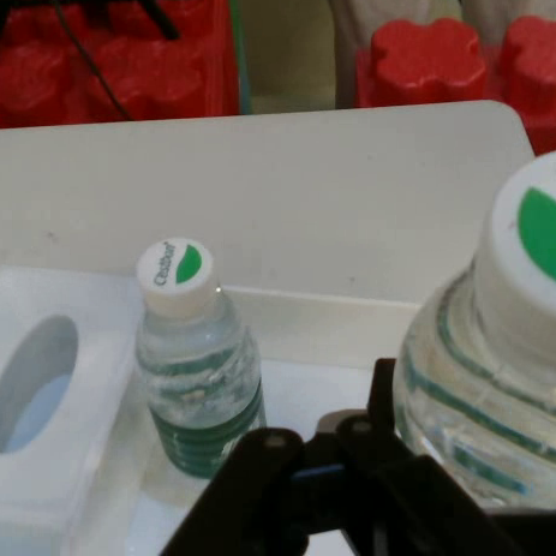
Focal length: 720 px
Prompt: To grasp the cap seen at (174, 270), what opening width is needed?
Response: 1.2 inches

